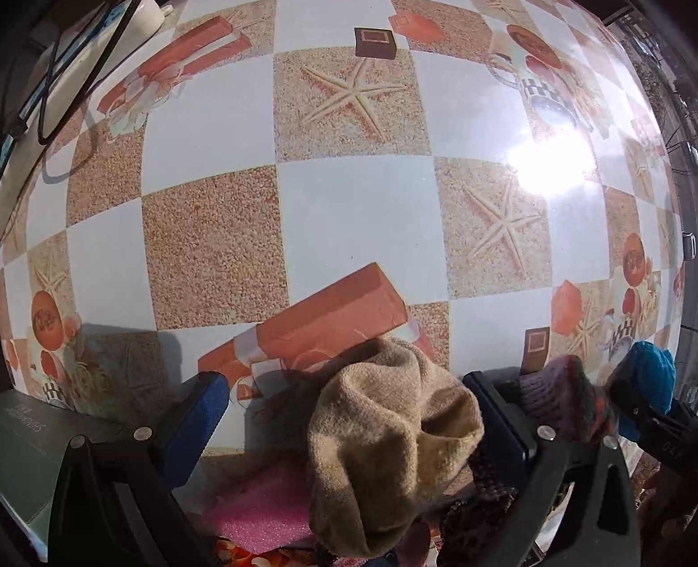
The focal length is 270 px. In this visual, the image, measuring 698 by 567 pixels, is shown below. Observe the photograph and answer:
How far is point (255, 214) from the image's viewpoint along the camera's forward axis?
0.10m

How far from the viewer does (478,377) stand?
0.10 m

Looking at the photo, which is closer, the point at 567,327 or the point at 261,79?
the point at 261,79

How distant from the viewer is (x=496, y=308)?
0.375 ft

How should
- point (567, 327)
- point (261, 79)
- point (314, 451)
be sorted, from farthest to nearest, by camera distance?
point (567, 327) > point (261, 79) > point (314, 451)

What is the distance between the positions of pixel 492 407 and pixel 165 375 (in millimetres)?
143

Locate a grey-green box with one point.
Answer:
(34, 447)

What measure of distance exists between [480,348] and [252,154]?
132 mm

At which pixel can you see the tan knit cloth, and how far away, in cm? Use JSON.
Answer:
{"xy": [391, 438], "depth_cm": 7.3}

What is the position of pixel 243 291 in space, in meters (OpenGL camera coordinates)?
(-0.043, -0.003, -0.105)

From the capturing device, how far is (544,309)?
4.61 inches

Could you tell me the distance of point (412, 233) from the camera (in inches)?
4.26

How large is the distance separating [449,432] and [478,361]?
4.5 centimetres

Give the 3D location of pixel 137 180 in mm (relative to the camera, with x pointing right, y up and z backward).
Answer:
(-100, 51, -95)

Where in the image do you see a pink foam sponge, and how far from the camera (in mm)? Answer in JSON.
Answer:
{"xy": [261, 510], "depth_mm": 93}

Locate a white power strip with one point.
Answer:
(69, 79)

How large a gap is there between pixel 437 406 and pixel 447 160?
102 millimetres

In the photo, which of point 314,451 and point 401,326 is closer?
point 314,451

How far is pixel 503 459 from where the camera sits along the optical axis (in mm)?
65

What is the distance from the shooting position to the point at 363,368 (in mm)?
84

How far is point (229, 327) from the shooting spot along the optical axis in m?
0.11
